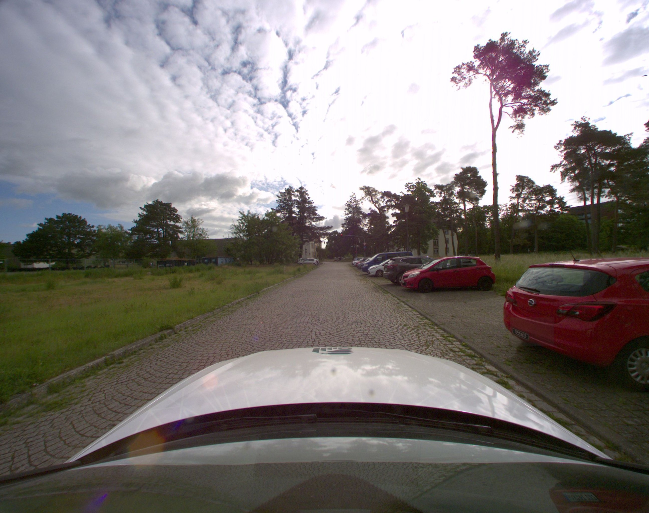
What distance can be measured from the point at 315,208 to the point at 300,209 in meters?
7.94

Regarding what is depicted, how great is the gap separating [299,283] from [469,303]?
10.2 m

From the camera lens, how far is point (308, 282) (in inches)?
629

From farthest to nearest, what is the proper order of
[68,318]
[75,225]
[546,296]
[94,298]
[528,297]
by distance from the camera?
1. [75,225]
2. [94,298]
3. [68,318]
4. [528,297]
5. [546,296]

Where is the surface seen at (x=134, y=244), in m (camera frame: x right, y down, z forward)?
(-50.68, -2.84, 63.38)

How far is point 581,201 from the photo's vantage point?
40.3 meters

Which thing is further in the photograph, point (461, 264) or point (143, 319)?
point (461, 264)

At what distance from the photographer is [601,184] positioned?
123 ft

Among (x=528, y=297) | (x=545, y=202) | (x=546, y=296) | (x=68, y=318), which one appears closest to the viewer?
(x=546, y=296)

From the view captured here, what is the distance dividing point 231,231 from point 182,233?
1248 inches

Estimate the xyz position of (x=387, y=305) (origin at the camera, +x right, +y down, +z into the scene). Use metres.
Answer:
(1.88, 1.59, 7.74)

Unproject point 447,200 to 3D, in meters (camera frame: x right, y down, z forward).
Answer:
(32.74, -14.96, 67.14)

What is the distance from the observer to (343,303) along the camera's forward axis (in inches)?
319

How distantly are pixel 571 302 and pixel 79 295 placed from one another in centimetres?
1780

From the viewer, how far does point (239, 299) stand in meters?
9.52

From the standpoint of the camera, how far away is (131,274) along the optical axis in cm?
2245

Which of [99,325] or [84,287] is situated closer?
[99,325]

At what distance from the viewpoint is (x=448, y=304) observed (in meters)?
7.72

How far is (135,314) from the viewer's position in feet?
22.1

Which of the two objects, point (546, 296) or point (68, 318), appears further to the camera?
point (68, 318)

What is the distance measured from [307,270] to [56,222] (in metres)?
85.1

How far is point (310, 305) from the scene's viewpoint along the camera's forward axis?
8.03 m

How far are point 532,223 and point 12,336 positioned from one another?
82.0 meters
